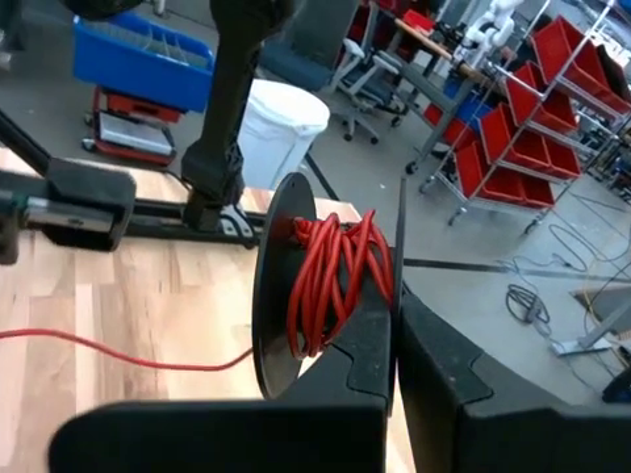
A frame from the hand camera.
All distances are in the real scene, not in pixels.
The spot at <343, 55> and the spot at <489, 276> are 1943 mm apart.
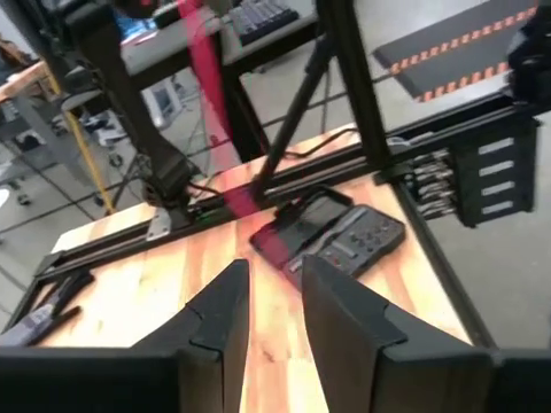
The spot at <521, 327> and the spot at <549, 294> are 138 mm apart.
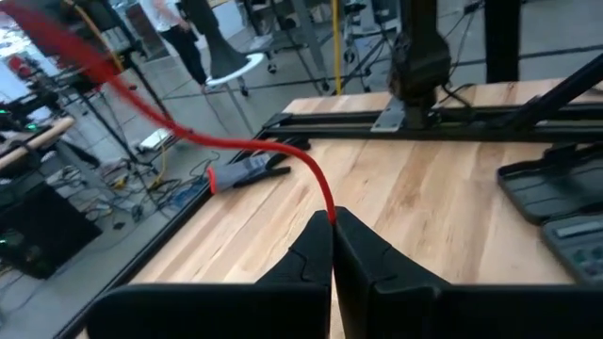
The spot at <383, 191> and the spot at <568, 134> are 254 mm apart.
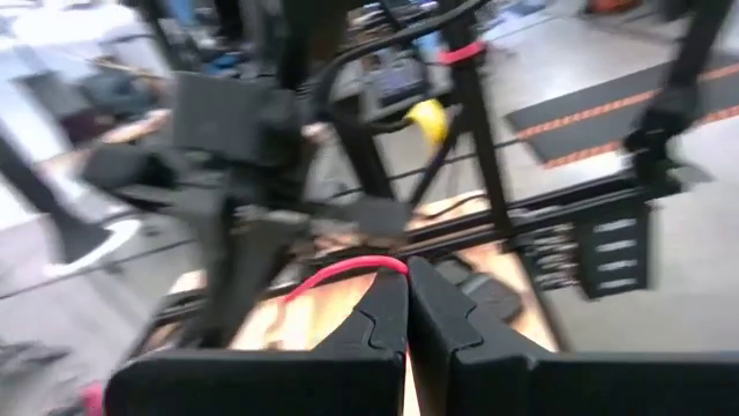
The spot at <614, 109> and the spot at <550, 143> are 520 mm apart.
